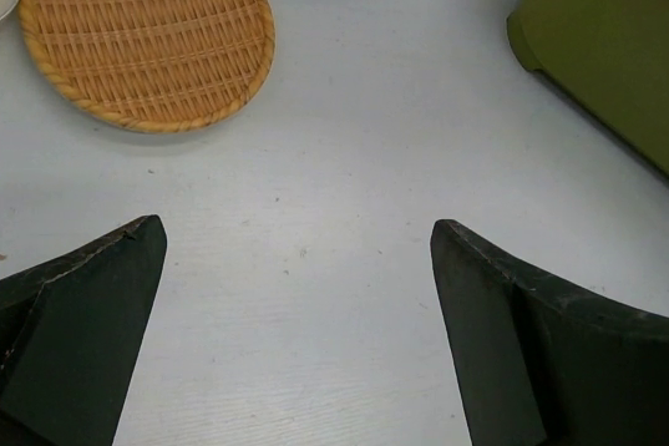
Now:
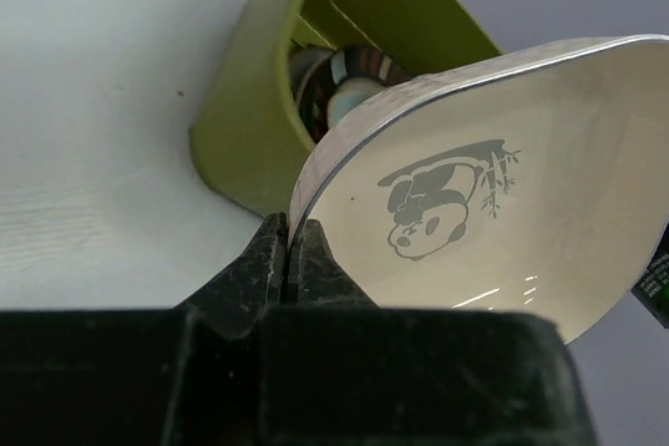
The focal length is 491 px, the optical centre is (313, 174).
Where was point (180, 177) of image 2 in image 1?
[500, 54]
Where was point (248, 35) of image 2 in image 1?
out of view
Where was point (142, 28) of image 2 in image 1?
out of view
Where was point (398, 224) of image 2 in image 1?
out of view
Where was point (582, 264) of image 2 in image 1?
out of view
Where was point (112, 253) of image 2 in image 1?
[453, 97]
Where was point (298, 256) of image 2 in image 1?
on the gripper
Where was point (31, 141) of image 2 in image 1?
[401, 5]
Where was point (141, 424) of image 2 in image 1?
on the gripper
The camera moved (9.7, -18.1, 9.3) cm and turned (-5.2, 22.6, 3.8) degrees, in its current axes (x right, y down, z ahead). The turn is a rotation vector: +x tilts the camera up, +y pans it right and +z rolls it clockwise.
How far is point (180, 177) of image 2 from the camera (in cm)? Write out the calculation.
Match in image 1: (500, 54)
Lens distortion: small
Corrected for the turn = (500, 54) rotated by (5.2, -22.6, -3.8) degrees = (291, 9)
Parallax in y = 9 - 177 = -168 px
Pixels from centre = 9 - 174 = -165 px
Depth = (focal length * move down - pixels from centre * move ahead) / parallax = (491 * (-18.1) - (-165) * 9.3) / (-168) = (-8887.1 - (-1534.5)) / (-168) = -7352.6 / (-168) = 43.8 cm
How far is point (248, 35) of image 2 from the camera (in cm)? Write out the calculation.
Match in image 1: out of view, so can't triangulate
Depth ~ 40.0 cm
